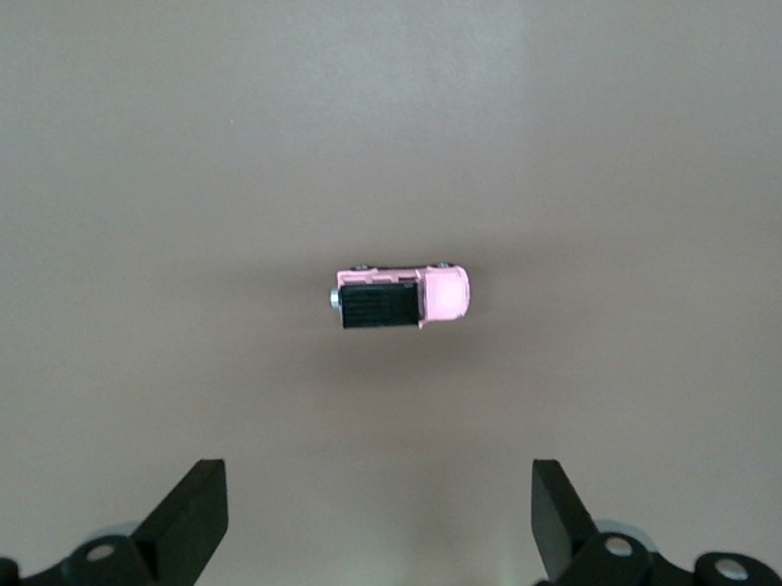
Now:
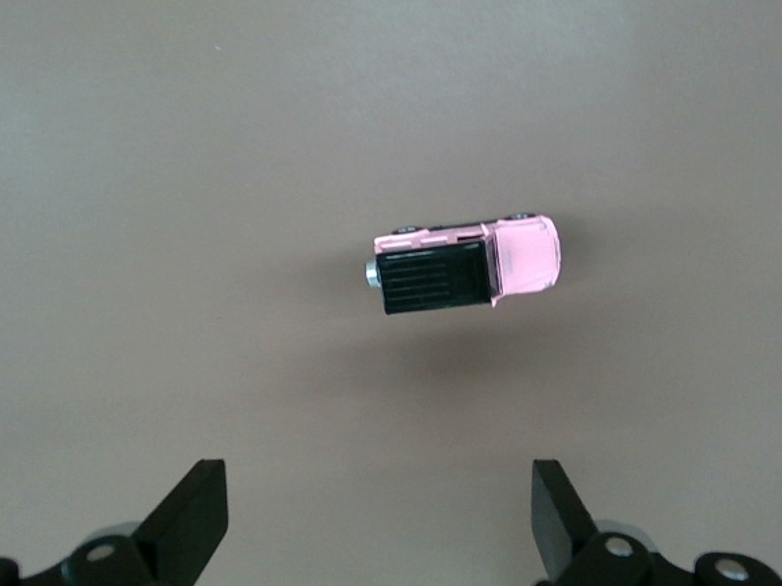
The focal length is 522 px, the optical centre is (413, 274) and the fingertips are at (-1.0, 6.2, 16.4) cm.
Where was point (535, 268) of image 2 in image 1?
[451, 303]
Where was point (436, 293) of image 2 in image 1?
[381, 316]
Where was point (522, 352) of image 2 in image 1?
[439, 360]
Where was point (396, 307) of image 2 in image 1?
[351, 324]
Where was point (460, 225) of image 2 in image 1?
[400, 268]
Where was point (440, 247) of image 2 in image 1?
[386, 284]
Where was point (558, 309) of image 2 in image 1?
[466, 331]
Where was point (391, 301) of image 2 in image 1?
[348, 319]
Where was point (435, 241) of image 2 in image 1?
[382, 279]
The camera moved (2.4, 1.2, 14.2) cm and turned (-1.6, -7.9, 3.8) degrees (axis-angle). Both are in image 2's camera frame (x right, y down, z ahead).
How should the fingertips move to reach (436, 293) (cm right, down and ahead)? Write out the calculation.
Match in image 1: (381, 316)
Lens distortion: small
With the camera's turn undone = (381, 316) rotated by (1.6, 7.9, -3.8) degrees = (455, 301)
Disparity in x = 455 - 436 = 19 px
Pixels from centre = 455 - 413 = 42 px
Depth = (focal length * move right - pixels from centre * move ahead) / disparity = (522 * 2.4 - 42 * 14.2) / 19 = (1252.8 - 596.4) / 19 = 656.4 / 19 = 34.5 cm
Right of the camera = (x - centre x) * depth / focal length = (436 - 413) * 34.5 / 522 = 1.5 cm
Down from the camera = (y - centre y) * depth / focal length = (293 - 274) * 34.5 / 522 = 1.3 cm
From the fingertips = (right, down, depth) - fingertips = (1.5, 1.3, 34.5) - (-1.0, 6.2, 16.4) = (2.5, -4.9, 18.1) cm
Between the fingers? no
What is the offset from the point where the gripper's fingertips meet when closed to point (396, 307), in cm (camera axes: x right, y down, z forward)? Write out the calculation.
Match in image 1: (351, 324)
Lens distortion: small
With the camera's turn undone = (351, 324) rotated by (1.6, 7.9, -3.8) degrees = (426, 311)
Disparity in x = 426 - 396 = 30 px
Pixels from centre = 426 - 413 = 13 px
Depth = (focal length * move right - pixels from centre * move ahead) / disparity = (522 * 2.4 - 13 * 14.2) / 30 = (1252.8 - 184.6) / 30 = 1068.2 / 30 = 35.6 cm
Right of the camera = (x - centre x) * depth / focal length = (396 - 413) * 35.6 / 522 = -1.2 cm
Down from the camera = (y - centre y) * depth / focal length = (307 - 274) * 35.6 / 522 = 2.3 cm
From the fingertips = (right, down, depth) - fingertips = (-1.2, 2.3, 35.6) - (-1.0, 6.2, 16.4) = (-0.2, -3.9, 19.2) cm
Between the fingers? no
